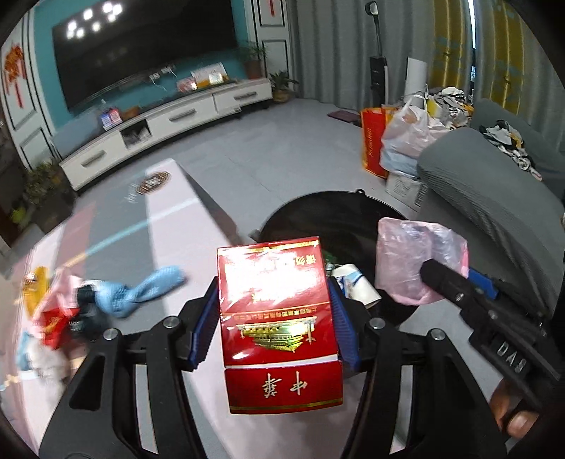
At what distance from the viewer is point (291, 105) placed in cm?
208.1

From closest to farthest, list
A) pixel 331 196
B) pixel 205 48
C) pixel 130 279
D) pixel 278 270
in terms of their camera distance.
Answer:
pixel 278 270
pixel 130 279
pixel 331 196
pixel 205 48

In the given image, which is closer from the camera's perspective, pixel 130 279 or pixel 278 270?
pixel 278 270

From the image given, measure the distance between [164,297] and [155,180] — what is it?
0.30 m

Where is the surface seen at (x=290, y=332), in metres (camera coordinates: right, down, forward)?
(0.008, 0.050, 0.094)

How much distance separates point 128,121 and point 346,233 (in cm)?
176.3

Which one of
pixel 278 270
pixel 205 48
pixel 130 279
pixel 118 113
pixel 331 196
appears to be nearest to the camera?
pixel 278 270

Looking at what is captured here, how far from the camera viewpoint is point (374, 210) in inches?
12.22

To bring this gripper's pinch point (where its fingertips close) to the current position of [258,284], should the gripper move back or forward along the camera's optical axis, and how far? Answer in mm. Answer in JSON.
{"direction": "back", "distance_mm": 25}

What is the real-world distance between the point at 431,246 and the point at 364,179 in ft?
3.41

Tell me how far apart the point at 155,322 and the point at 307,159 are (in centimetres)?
118.8

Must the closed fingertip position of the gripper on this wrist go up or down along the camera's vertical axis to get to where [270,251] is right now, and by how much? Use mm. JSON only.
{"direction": "up", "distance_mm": 22}

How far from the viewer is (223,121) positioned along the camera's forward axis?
1.85 meters

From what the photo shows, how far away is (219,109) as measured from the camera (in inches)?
66.22

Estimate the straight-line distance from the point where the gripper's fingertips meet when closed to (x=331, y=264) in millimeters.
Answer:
281

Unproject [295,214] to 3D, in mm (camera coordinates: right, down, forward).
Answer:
(32, -19, 322)

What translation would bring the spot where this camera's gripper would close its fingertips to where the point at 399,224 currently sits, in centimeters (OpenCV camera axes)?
(9.3, -3.6, 1.0)

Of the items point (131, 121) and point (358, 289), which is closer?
point (358, 289)

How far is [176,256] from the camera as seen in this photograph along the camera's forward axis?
275 mm

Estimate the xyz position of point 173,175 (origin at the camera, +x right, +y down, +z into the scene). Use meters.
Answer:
(-0.216, -0.111, 0.427)

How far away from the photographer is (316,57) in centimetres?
179.0

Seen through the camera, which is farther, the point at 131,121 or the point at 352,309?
the point at 131,121

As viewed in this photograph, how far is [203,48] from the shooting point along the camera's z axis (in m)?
1.41

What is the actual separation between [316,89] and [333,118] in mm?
714

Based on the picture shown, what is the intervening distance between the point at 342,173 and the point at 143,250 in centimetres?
104.3

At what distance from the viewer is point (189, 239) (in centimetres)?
29.4

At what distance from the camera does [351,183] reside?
3.413ft
